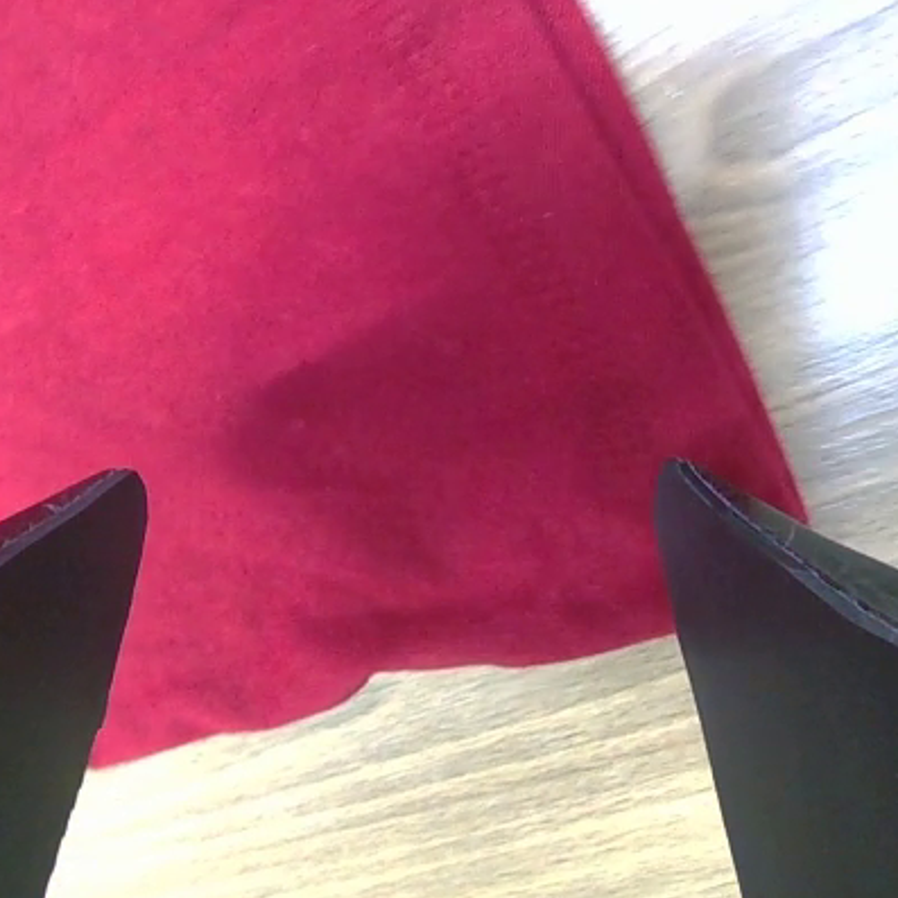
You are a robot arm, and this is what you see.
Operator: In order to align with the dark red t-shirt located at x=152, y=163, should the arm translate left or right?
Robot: Left for the dark red t-shirt located at x=152, y=163.
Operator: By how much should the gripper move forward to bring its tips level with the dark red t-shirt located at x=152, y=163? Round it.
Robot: Estimated 5 centimetres.
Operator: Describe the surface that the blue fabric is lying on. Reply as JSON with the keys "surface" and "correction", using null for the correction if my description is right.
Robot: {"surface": "light surface with a wood-grain look", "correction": "The fabric is red, not blue."}
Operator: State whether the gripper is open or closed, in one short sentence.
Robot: The gripper is open.
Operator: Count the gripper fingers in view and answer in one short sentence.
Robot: There are two gripper fingers in view.
